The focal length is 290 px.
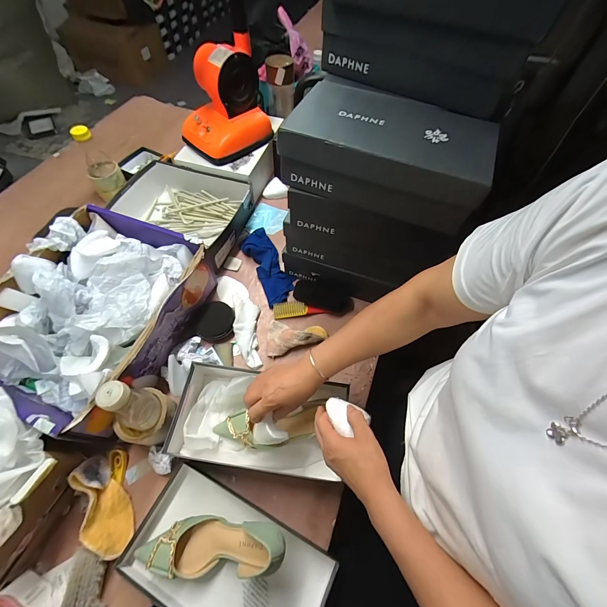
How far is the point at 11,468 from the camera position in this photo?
0.416 m

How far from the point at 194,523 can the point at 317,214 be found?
1.810 ft

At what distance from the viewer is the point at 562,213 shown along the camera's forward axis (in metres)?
0.220

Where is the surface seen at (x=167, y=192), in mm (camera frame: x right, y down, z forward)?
(-403, -328, 870)

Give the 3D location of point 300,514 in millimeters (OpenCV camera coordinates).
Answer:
(-6, 367, 510)

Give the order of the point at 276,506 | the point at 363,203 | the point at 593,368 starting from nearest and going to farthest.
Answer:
1. the point at 593,368
2. the point at 363,203
3. the point at 276,506

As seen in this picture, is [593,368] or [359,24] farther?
[359,24]

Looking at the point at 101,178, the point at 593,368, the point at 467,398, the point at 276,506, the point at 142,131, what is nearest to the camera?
the point at 593,368

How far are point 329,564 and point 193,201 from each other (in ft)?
2.858

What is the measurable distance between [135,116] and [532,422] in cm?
131.9

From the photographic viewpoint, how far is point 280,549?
15.86 inches

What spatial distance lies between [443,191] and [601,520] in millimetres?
357

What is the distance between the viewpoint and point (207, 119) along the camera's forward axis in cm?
75.7

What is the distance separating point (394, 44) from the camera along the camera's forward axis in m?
0.449

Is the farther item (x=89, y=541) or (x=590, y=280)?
(x=89, y=541)

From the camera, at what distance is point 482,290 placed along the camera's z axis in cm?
30.6

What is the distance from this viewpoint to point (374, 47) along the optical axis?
0.455 metres

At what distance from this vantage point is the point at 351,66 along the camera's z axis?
19.40 inches

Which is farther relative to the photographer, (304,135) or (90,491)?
(90,491)

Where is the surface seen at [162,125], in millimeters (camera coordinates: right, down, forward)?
(-504, -634, 1047)

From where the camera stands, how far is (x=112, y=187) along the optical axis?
2.703 feet

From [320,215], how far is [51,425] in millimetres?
530

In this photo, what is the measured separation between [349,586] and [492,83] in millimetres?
867
